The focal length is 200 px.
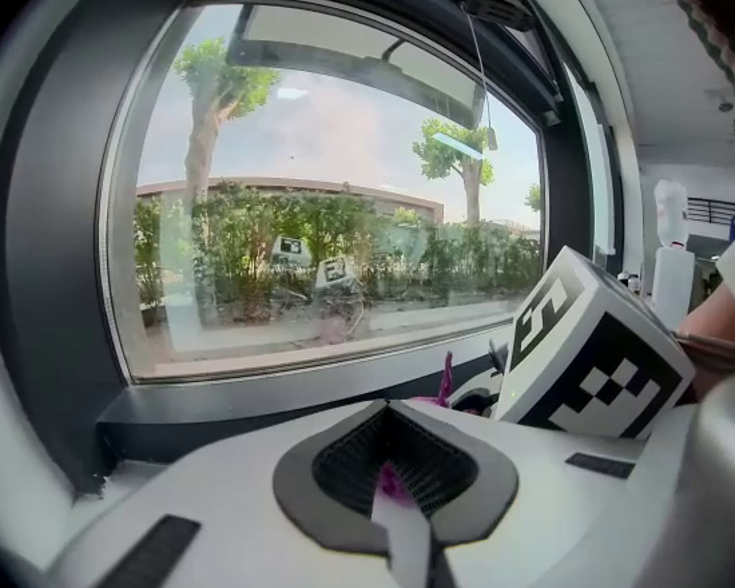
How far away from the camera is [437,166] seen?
29.1 cm

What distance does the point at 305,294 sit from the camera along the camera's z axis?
24.8 cm

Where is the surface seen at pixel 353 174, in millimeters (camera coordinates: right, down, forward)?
(-20, -157, 245)

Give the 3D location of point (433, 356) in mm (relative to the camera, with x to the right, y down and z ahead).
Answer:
(90, 86, 260)

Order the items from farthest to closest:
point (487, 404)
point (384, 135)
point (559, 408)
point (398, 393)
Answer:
point (384, 135), point (398, 393), point (487, 404), point (559, 408)

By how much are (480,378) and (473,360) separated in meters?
0.11

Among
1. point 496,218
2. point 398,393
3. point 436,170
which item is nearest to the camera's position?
point 398,393

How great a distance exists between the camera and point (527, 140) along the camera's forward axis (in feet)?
1.26

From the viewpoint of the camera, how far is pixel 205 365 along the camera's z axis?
0.20 m

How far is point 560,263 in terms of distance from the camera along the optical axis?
0.247 feet

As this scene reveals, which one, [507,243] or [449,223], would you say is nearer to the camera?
[449,223]

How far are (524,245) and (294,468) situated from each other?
1.922 ft

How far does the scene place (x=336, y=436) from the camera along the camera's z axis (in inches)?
2.57

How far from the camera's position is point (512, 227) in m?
0.39

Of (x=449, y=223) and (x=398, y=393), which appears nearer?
(x=398, y=393)

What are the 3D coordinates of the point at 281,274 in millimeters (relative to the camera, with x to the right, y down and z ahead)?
(-103, -24, 233)

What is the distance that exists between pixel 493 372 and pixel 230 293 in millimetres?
282

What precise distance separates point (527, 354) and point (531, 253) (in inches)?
21.29

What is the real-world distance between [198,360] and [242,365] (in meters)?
0.06

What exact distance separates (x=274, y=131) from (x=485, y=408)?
35.4 centimetres

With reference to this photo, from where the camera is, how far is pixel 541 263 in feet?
1.49

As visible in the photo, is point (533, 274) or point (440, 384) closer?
point (440, 384)

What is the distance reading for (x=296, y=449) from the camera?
0.06 m
